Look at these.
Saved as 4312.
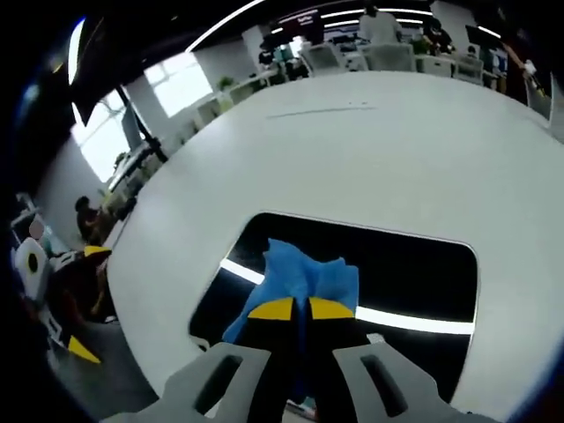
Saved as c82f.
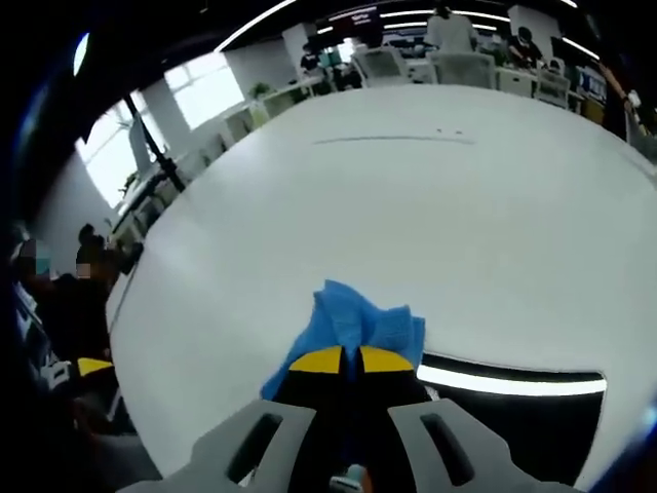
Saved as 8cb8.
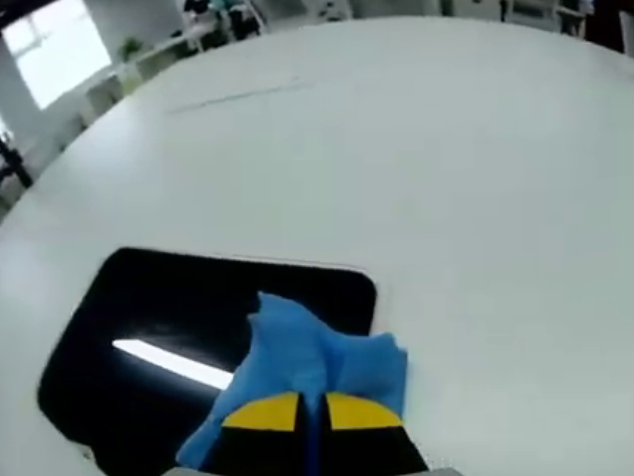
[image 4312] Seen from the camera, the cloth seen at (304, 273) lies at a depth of twelve centimetres.
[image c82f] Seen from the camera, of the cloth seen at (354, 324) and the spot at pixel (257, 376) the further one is the spot at pixel (257, 376).
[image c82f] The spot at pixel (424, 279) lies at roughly fifteen centimetres from the camera.
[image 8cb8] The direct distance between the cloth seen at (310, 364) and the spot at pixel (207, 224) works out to sixteen centimetres.
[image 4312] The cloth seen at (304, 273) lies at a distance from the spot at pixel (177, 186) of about thirty-nine centimetres.
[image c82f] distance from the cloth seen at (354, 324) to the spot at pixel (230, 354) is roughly twelve centimetres
